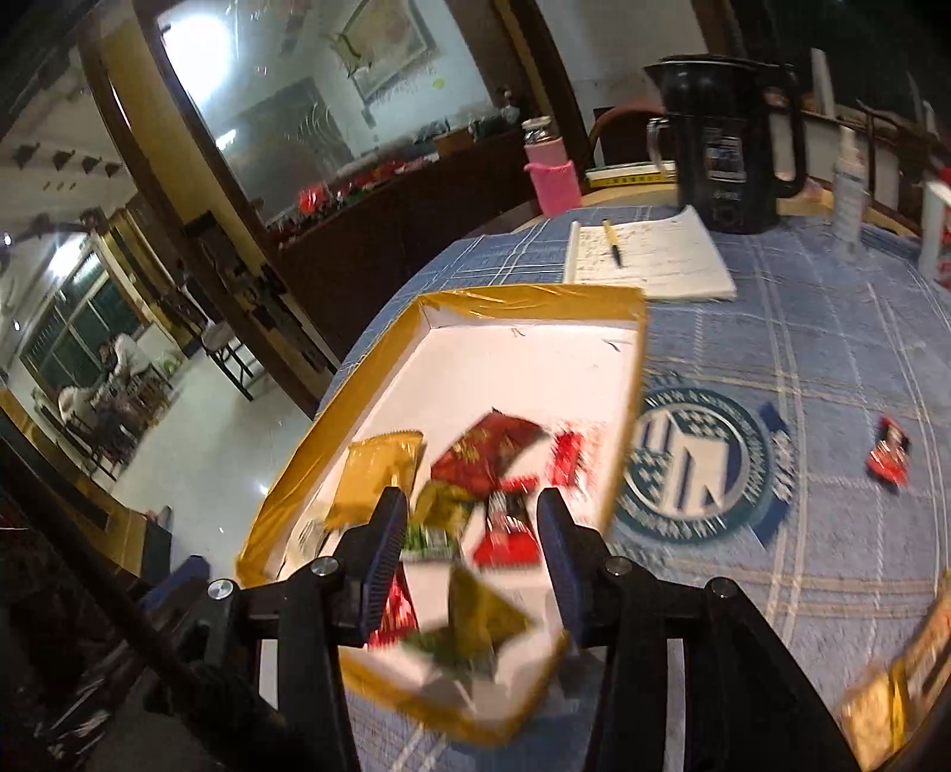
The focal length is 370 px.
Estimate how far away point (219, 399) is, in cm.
247.0
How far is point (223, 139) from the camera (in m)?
0.759
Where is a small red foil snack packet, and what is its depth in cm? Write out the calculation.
Pixel: (480, 456)
Edges: (456, 484), (519, 417)
Apparent span = √((519 − 456)² + (484 − 417)²) = 92 px
Real span ≈ 6.0 cm
Distance from the camera = focal length × real span ÷ apparent span = 370 × 6.0 ÷ 92 = 24.1 cm
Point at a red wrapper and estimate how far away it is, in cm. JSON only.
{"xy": [397, 620], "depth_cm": 18.7}
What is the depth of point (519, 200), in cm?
140.4
